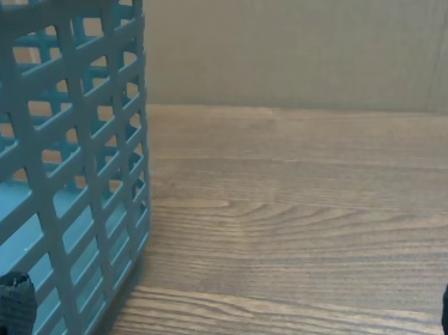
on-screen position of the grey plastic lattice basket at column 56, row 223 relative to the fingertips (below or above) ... above
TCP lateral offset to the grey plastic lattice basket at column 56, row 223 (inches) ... 3 left
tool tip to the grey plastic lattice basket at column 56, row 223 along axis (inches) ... 3
